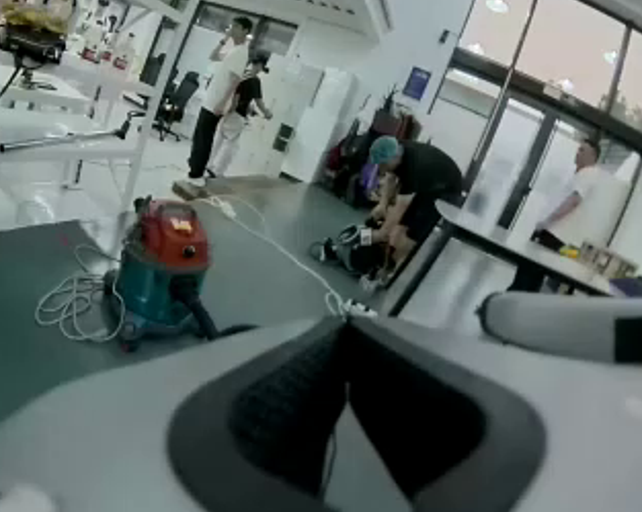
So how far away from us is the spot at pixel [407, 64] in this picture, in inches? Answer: about 145.9 inches
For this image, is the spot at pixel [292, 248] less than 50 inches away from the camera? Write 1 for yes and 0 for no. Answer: 0
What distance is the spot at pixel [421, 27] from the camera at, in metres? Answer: about 3.491 metres
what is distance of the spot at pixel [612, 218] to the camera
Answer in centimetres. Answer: about 363.0 centimetres
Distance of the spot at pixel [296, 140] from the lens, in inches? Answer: about 162.5 inches
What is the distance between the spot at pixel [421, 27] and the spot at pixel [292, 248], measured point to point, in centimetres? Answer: about 381.7 centimetres
